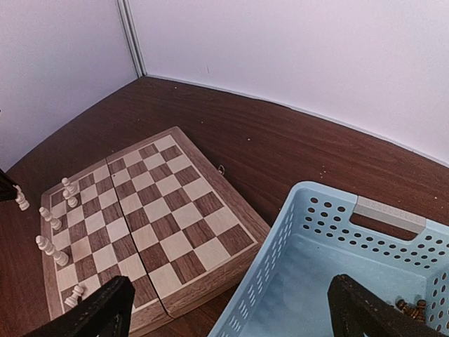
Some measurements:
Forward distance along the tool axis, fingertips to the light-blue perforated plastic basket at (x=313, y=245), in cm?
13.8
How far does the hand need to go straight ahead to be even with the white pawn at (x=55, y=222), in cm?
15.4
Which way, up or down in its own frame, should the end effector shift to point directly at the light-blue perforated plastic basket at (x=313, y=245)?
down
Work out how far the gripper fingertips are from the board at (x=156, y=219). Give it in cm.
21.0
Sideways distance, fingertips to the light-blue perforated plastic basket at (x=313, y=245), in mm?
right: 100
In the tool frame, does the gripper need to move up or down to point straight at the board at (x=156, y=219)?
down
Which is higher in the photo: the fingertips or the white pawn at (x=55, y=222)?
the white pawn at (x=55, y=222)
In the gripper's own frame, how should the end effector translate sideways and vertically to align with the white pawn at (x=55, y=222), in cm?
left: 24.9, down: 9.6
